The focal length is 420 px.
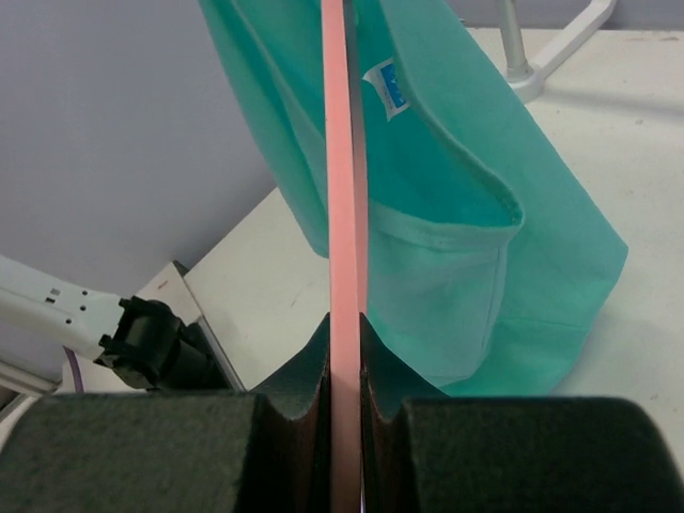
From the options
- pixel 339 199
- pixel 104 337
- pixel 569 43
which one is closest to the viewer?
pixel 339 199

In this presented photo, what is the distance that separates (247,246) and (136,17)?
0.370 m

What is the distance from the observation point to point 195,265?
2.658 ft

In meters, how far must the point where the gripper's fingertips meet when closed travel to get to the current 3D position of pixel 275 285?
0.478

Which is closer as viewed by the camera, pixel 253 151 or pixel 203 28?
pixel 203 28

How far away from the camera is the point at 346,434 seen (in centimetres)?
9.0

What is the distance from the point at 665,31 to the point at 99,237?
0.878m

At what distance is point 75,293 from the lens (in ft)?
1.460

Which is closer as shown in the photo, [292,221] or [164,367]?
[164,367]

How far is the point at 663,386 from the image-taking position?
31.9 centimetres

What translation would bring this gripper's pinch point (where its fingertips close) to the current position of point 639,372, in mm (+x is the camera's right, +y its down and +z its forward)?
(232, 69, 182)

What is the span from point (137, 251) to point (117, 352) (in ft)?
1.152

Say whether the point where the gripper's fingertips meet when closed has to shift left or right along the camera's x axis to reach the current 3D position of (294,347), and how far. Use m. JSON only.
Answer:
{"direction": "left", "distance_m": 0.069}

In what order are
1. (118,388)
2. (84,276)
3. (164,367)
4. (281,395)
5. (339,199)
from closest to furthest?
(281,395), (339,199), (164,367), (118,388), (84,276)

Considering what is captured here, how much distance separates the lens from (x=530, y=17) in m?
0.712

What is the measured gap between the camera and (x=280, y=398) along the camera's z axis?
78mm

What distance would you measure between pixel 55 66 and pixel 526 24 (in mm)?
742

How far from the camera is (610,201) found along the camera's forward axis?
0.432 m

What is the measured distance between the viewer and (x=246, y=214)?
82.4cm

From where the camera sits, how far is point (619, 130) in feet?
1.572

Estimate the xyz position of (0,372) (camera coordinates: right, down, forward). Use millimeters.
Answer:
(-560, 175, 664)

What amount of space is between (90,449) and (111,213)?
2.510 ft

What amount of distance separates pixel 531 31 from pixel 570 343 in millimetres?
582

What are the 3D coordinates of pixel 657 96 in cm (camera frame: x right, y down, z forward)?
(35.6, -19.3, 48.2)

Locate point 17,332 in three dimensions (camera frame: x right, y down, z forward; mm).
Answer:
(-547, 115, 681)

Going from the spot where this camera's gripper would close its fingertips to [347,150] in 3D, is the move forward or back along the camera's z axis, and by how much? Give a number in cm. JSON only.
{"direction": "back", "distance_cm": 4.1}

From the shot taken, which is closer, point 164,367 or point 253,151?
point 164,367
